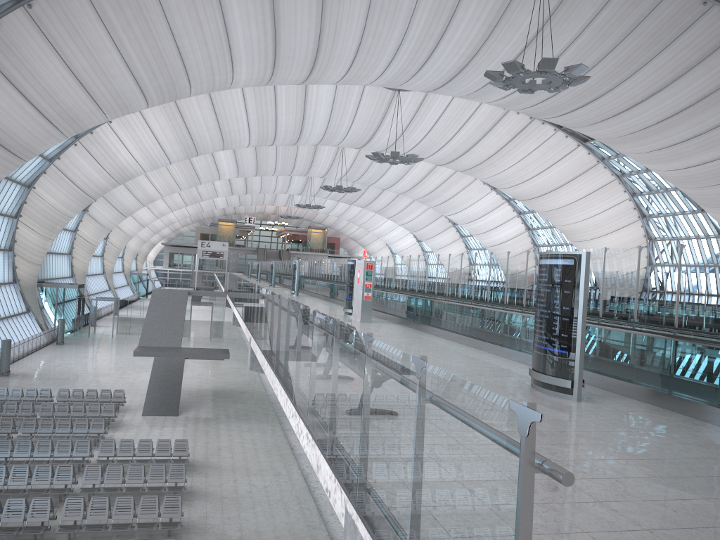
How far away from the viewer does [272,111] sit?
44024mm

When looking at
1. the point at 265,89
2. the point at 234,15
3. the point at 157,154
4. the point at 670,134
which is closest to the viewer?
the point at 234,15

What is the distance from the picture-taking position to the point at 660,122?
33755 millimetres

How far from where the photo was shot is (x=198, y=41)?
26350 mm

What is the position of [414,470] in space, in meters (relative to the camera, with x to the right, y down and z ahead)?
(0.25, 0.90, 2.81)

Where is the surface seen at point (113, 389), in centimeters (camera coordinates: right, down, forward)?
(-1201, 581, 3039)

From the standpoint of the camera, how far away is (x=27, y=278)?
44.4 meters

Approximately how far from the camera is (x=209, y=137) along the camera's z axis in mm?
45433

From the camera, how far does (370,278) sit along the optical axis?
1831 centimetres

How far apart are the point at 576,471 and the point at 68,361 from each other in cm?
3818

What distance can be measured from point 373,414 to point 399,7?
26.2 m

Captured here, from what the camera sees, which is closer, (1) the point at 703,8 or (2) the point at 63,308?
(1) the point at 703,8

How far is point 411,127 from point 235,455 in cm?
3240

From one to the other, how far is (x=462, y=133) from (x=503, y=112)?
11.9 ft

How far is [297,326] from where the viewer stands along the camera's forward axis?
6.67 m

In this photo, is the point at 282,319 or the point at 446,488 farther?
the point at 282,319

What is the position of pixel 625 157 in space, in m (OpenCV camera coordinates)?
(19.65, -8.30, 46.15)

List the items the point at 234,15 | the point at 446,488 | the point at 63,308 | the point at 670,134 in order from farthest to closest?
the point at 63,308 → the point at 670,134 → the point at 234,15 → the point at 446,488

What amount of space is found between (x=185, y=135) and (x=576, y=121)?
26108 millimetres

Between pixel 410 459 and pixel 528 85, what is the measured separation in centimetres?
2408

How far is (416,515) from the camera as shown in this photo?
9.01 ft

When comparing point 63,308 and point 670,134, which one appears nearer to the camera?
point 670,134

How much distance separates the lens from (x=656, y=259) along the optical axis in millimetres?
10336
